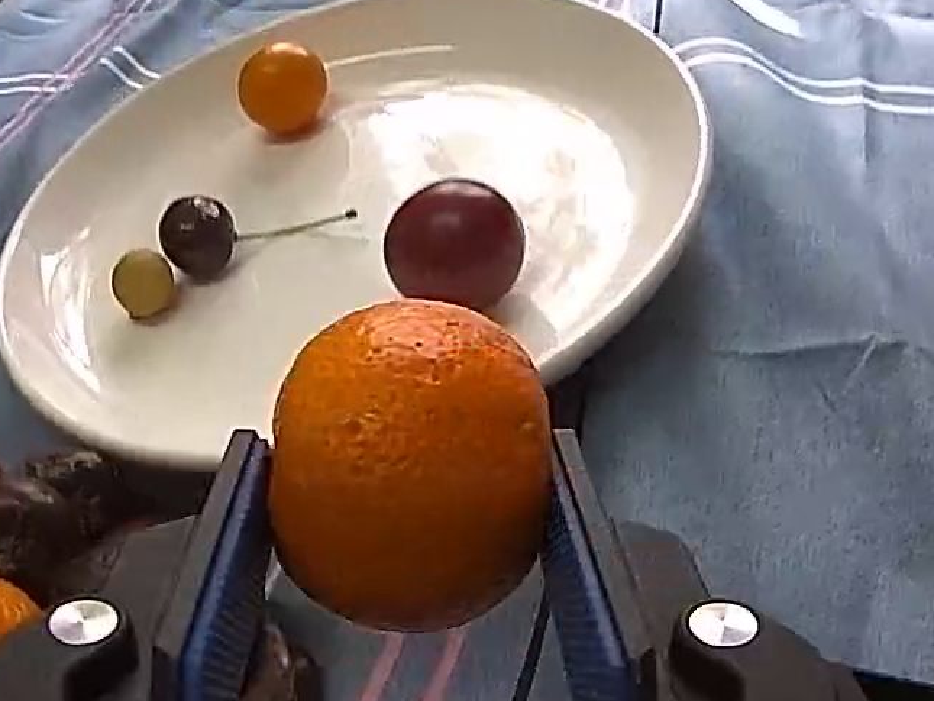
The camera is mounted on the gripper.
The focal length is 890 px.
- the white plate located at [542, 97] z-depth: 34.6 cm
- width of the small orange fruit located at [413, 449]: 3.5 cm
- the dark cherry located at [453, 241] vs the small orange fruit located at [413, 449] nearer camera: The small orange fruit
